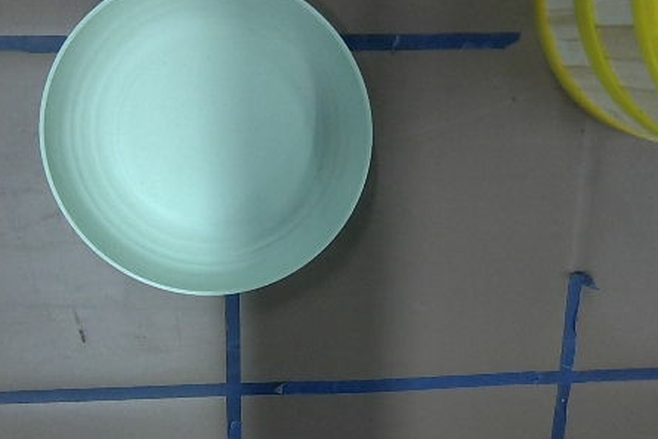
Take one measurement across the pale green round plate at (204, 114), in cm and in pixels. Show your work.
True span ≈ 19.9 cm
Opposite edges: (40, 130), (371, 130)
Apparent span = 371 - 40 = 331 px
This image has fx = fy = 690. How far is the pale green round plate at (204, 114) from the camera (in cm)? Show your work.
Distance = focal length * true span / apparent span = 690 * 19.9 / 331 = 41.5 cm
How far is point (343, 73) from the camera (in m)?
0.415
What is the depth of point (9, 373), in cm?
47.6
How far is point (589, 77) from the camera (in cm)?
39.6
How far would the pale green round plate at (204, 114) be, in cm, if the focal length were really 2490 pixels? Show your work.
Distance = focal length * true span / apparent span = 2490 * 19.9 / 331 = 149.7 cm
